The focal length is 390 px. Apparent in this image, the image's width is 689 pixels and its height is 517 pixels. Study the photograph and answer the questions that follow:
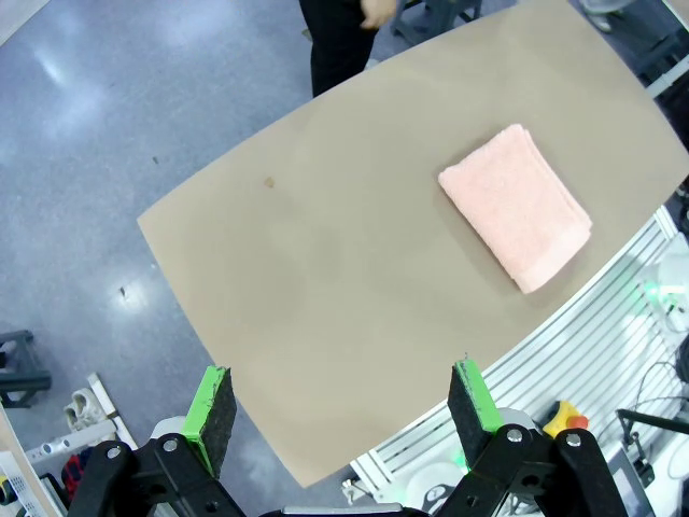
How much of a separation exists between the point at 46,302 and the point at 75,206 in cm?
50.8

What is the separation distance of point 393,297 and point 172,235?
1.383ft

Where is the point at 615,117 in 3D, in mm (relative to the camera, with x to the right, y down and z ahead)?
(638, -345, 716)

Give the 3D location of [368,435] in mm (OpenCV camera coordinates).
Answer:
(43, 296, 634)

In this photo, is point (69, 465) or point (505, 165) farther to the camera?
point (69, 465)

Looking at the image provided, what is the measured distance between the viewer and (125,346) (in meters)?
1.544

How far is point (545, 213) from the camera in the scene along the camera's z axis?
625mm

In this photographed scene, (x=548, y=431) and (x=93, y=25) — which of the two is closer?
(x=548, y=431)

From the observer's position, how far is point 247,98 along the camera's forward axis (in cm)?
167.3

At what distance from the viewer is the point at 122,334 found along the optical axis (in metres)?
1.550

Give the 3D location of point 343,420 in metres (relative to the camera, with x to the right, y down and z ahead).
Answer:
(0.001, 0.268, 0.638)

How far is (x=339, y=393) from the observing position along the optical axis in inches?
25.38

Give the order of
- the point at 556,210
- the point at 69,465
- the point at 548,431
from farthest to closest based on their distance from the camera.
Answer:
1. the point at 69,465
2. the point at 548,431
3. the point at 556,210

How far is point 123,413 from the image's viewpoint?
150.2cm

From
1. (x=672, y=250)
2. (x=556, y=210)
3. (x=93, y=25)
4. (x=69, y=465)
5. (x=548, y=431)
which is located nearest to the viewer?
(x=556, y=210)

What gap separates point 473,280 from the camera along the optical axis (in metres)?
0.668

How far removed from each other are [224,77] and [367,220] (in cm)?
145.1

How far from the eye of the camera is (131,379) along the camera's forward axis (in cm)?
152.4

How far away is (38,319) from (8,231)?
1.891 ft

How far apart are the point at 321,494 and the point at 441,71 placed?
158.6 cm

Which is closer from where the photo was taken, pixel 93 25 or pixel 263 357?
pixel 263 357

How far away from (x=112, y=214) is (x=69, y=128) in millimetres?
665

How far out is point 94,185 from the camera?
1637 millimetres
